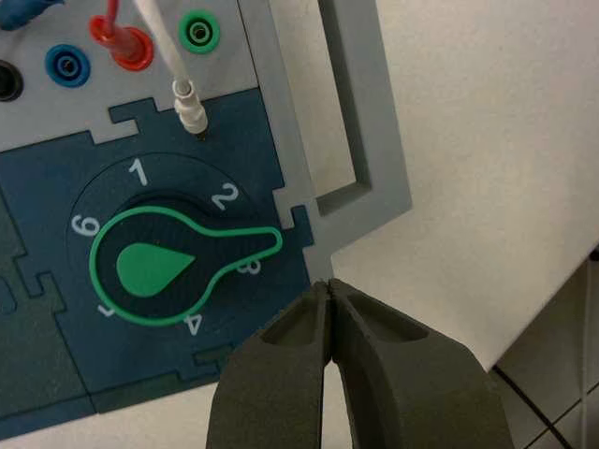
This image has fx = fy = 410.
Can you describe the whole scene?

A dark blue and grey panel sits tilted on a pale surface, with a numbered dial in the middle and coloured sockets along the top, some with cables plugged in. A grey frame-like handle sticks out from its right side. Dark gripper fingers come up from the bottom, and some tiles show in the lower right corner.

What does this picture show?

A close-up from above of a panel with a numbered dial and coloured sockets, with a dark gripper reaching in from the bottom edge.

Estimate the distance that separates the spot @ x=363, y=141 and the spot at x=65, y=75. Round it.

I get 11 cm.

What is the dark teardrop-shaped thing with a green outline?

A rotary selector knob

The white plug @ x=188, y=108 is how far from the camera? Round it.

Approximately 12 cm.

